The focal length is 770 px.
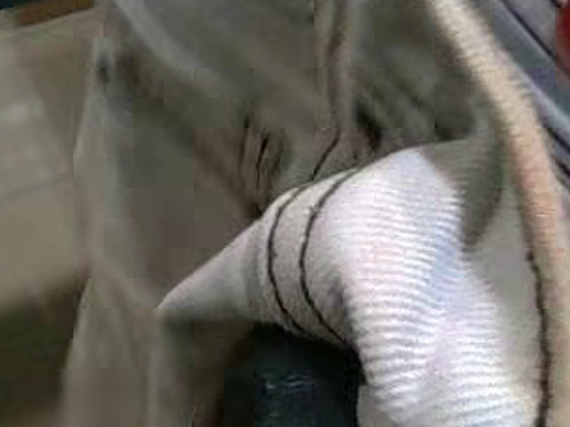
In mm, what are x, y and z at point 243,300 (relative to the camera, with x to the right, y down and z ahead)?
(-4, 9, 79)

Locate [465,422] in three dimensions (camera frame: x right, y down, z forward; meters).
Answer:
(0.013, 0.016, 0.056)

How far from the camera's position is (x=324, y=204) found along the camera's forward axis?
0.242 ft

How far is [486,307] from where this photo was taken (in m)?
0.061

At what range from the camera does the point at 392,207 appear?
2.73 inches

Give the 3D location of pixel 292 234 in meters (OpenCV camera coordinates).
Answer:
(0.001, 0.002, 0.073)

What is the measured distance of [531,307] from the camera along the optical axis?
5.9 centimetres

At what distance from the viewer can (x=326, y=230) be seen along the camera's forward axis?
70 millimetres

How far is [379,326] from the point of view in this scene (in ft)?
0.202

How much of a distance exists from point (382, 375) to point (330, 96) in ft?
0.175

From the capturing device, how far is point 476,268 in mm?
63

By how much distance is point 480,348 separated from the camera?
2.31 inches

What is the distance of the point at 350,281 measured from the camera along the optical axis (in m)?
0.065

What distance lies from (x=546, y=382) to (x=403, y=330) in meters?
0.012
